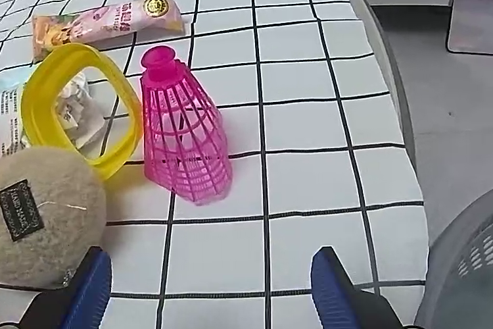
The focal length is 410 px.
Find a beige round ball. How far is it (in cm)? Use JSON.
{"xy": [68, 187], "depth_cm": 16.7}
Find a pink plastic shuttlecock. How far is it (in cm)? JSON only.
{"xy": [184, 140], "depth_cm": 18.3}
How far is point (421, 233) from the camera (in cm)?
16.7
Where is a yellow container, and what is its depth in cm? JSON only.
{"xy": [42, 90], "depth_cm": 20.4}
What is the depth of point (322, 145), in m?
0.208
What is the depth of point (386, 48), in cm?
26.2
